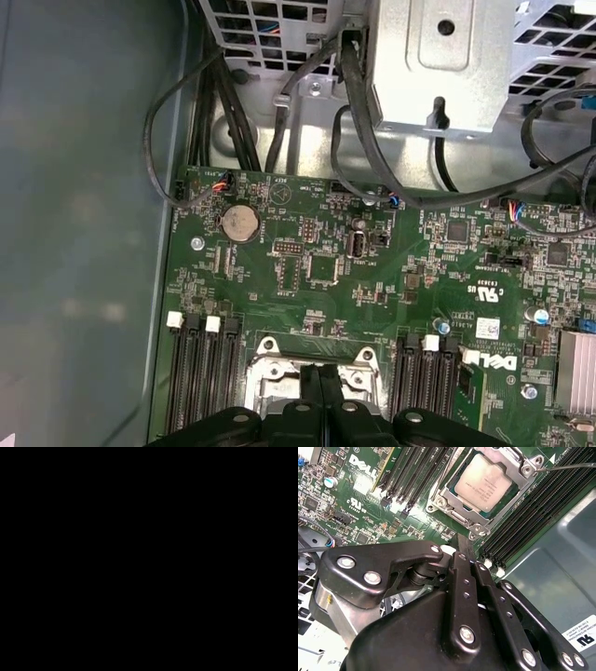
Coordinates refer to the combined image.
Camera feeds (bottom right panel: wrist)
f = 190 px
width across the cpu @ (486, 486): 4.4 centimeters
